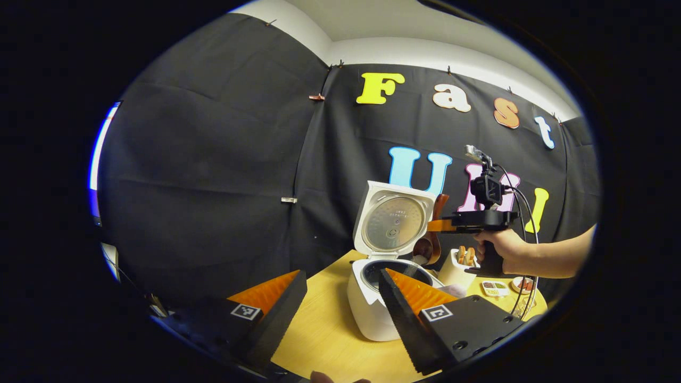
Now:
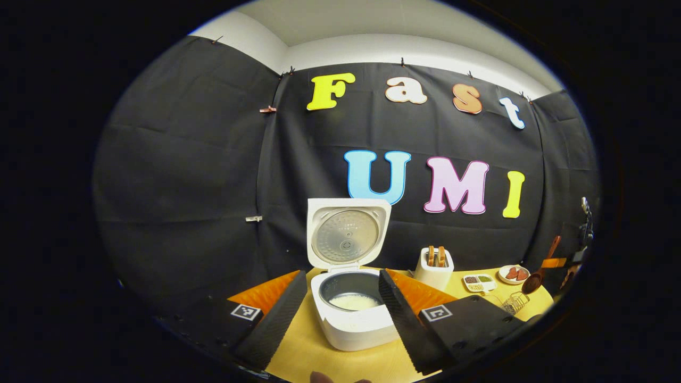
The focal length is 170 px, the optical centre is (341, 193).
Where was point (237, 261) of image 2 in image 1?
[262, 241]
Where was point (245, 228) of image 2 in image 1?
[278, 208]
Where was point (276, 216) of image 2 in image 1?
[312, 201]
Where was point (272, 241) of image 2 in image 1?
[302, 225]
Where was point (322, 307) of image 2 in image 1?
[366, 290]
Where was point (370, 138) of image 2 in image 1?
[415, 137]
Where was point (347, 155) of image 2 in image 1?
[392, 150]
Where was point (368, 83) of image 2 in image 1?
[417, 86]
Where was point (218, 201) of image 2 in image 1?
[257, 178]
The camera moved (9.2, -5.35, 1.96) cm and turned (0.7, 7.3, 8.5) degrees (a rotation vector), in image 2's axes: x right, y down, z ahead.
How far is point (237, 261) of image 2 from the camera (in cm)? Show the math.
In image 1: (262, 241)
Lens distortion: too large to triangulate
Depth ≈ 74.6 cm
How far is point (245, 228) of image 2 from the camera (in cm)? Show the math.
In image 1: (278, 208)
Lens distortion: too large to triangulate
Depth ≈ 82.8 cm
